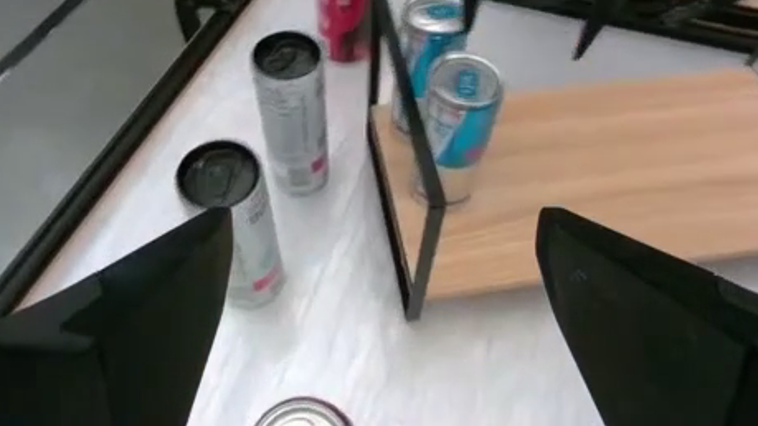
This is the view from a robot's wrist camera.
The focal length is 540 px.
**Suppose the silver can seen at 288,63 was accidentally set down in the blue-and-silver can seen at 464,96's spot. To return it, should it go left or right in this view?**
left

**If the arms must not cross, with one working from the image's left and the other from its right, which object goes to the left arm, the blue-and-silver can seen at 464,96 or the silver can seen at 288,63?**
the silver can

